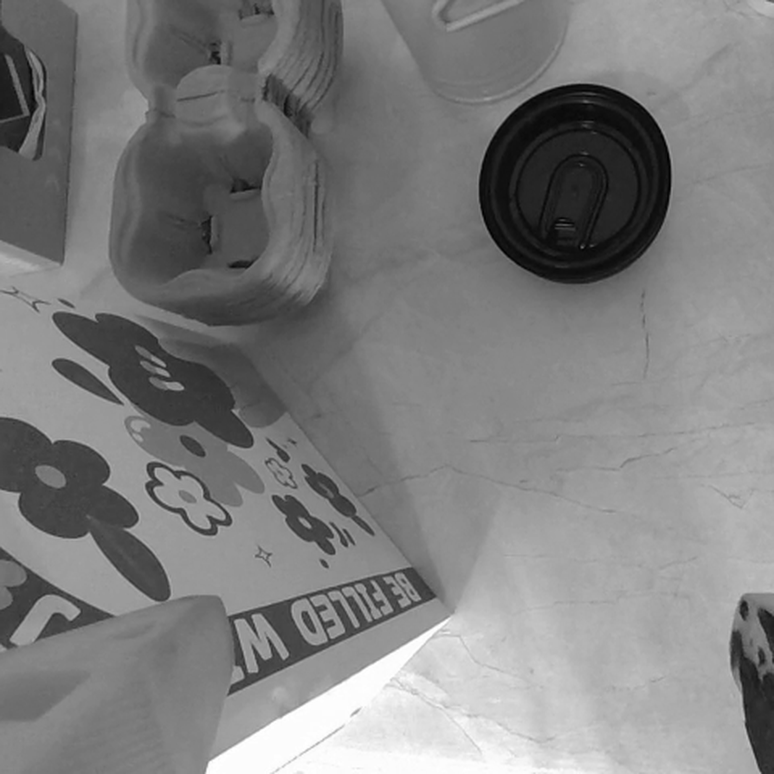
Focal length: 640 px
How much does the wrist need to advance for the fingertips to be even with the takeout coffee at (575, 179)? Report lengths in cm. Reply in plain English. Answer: Around 26.0 centimetres forward.
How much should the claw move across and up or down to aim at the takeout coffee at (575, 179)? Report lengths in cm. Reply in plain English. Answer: 4.9 centimetres to the right and 2.7 centimetres up, then it's aligned.
